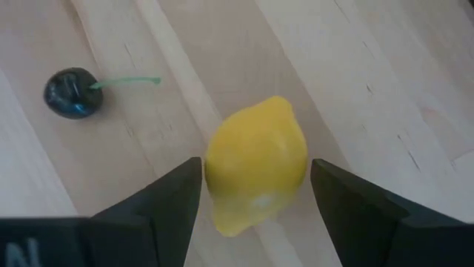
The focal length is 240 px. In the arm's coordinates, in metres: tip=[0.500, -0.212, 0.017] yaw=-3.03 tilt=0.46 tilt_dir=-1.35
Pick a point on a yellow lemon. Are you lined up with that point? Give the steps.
Yellow lemon: pixel (255, 165)
Spot straight below the gripper: (261, 174)
Error right in the image: about -0.003 m
Error up in the image: about 0.004 m
Image right, in the arm's axes = (cos(yaw), sin(yaw)) = (cos(-3.03), sin(-3.03)) = (-0.994, -0.111)
Image up, in the arm's axes = (-sin(yaw), cos(yaw)) = (0.111, -0.994)
Move = error right * image right + error up * image up = -0.003 * (-0.994, -0.111) + 0.004 * (0.111, -0.994) = (0.003, -0.004) m
New position = tip + move = (0.500, -0.212) + (0.003, -0.004) = (0.503, -0.216) m
Length of the move = sqrt(0.003^2 + (-0.004)^2) = 0.005 m
Lined up (within 0.02 m)? 0.005 < 0.02, so yes
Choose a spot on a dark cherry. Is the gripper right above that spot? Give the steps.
Dark cherry: pixel (71, 92)
Spot straight below the gripper: (261, 174)
Error right in the image: about -0.092 m
Error up in the image: about 0.039 m
Image right, in the arm's axes = (cos(yaw), sin(yaw)) = (cos(-3.03), sin(-3.03)) = (-0.994, -0.111)
Image up, in the arm's axes = (-sin(yaw), cos(yaw)) = (0.111, -0.994)
Move = error right * image right + error up * image up = -0.092 * (-0.994, -0.111) + 0.039 * (0.111, -0.994) = (0.096, -0.029) m
New position = tip + move = (0.500, -0.212) + (0.096, -0.029) = (0.596, -0.241) m
Length of the move = sqrt(0.096^2 + (-0.029)^2) = 0.100 m
Lined up (within 0.02 m)? 0.100 >= 0.02, so no
